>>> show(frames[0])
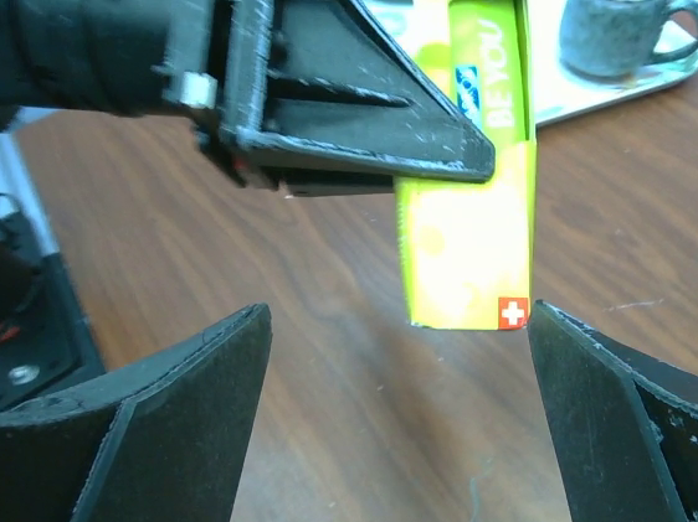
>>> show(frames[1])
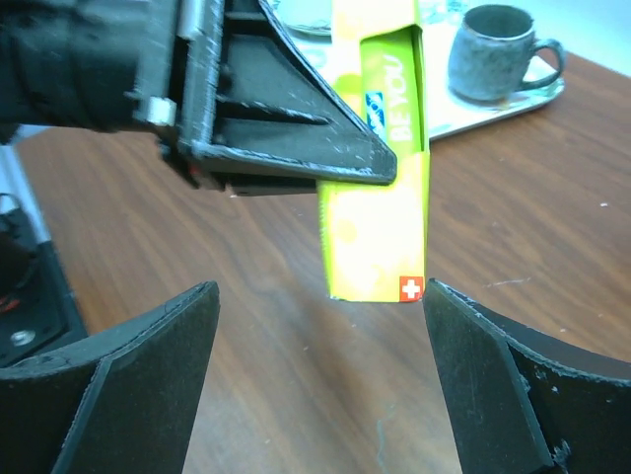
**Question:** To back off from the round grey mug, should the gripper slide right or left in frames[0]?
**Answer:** left

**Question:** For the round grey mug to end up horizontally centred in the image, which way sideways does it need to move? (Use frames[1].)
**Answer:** left

